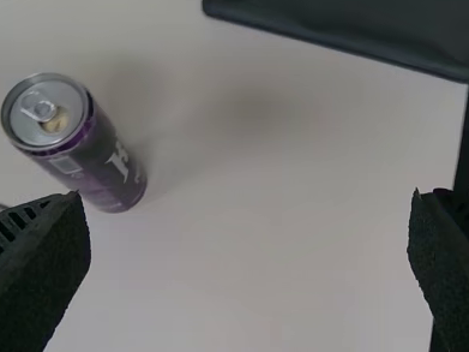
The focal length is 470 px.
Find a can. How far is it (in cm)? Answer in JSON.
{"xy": [54, 120], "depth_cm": 29.2}
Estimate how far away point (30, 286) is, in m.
0.09
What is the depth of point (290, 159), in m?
0.45
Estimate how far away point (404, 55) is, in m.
0.48
